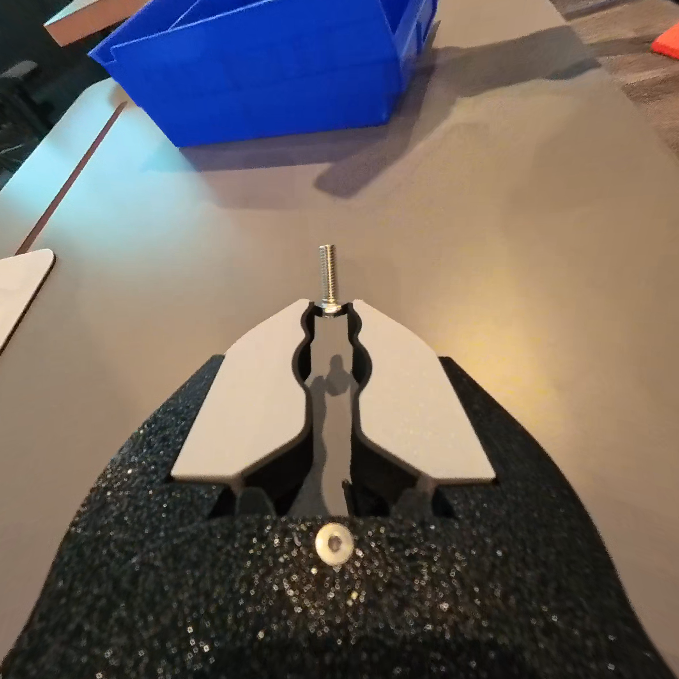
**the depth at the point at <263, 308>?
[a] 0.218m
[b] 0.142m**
a

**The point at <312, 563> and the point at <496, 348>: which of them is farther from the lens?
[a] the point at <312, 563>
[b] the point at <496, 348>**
b

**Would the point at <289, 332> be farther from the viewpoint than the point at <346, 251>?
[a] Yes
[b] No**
b

